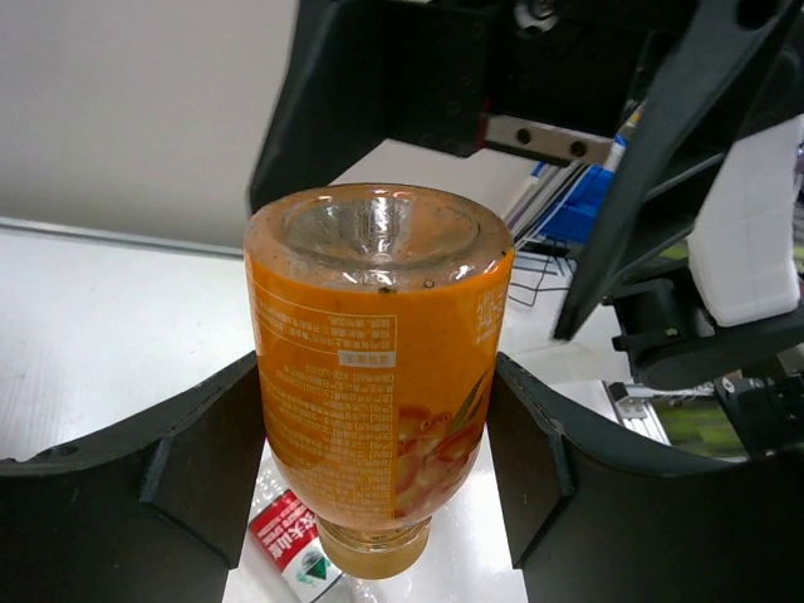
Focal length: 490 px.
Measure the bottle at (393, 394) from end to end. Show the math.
Real size ≈ 12.3 cm
Endpoints: (372, 184), (410, 564)
Apparent size = √((410 − 372)² + (564 − 184)²) = 382 px
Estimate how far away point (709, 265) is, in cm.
33.2
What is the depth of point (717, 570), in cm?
4.8
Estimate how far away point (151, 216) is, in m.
0.654
